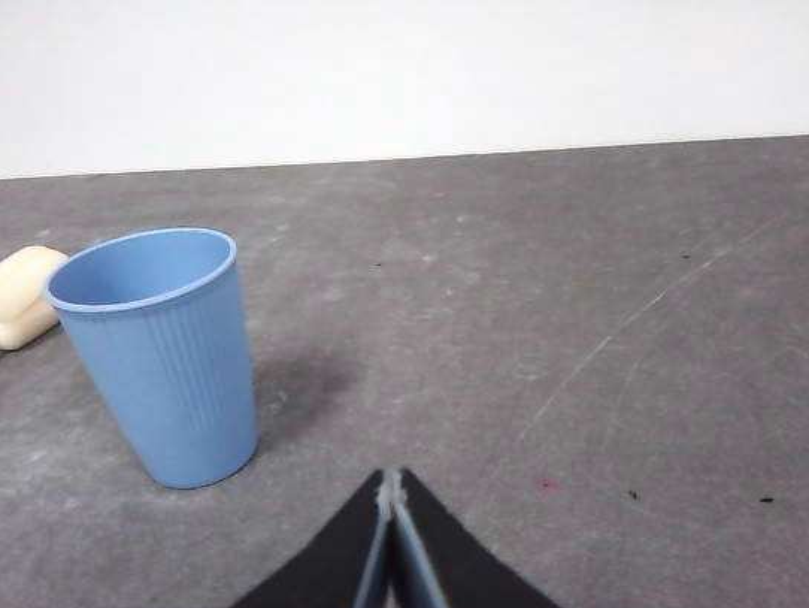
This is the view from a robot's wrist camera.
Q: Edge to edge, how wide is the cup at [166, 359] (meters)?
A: Probably around 0.067 meters.
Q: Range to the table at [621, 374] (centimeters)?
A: That's 36.3 centimeters.
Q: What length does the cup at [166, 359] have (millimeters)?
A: It's 121 millimeters long.
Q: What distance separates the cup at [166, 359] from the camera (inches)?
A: Depth: 10.5 inches.
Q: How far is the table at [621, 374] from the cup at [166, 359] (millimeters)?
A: Approximately 234 millimeters.
